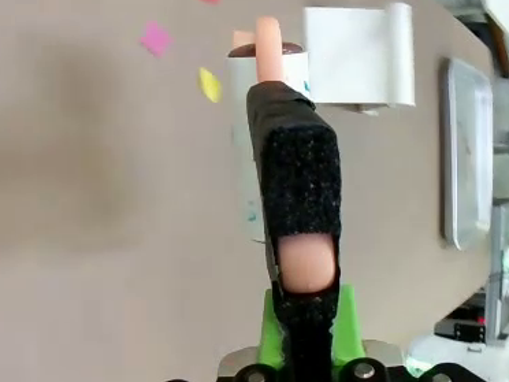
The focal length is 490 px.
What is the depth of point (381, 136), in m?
0.648
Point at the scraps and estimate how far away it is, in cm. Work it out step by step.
Pixel: (210, 85)
Edges: (201, 67), (218, 100)
Apparent size = sqrt((218 - 201)**2 + (100 - 67)**2) = 37 px
Actual size ~ 3.0 cm
Depth = focal length * actual size / apparent size = 490 * 3.0 / 37 = 39.7 cm
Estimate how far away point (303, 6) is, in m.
0.493
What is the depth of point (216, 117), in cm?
39.7
